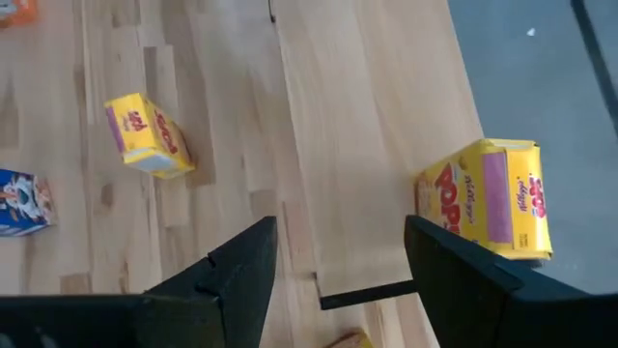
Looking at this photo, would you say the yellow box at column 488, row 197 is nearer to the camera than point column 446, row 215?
Yep.
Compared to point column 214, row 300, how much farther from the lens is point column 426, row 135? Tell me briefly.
26.7 centimetres.
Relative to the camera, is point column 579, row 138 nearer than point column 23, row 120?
Nope.
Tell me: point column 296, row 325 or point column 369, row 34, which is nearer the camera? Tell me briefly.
The nearer one is point column 369, row 34.
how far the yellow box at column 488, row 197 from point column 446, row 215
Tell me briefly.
Estimated: 5.2 centimetres.
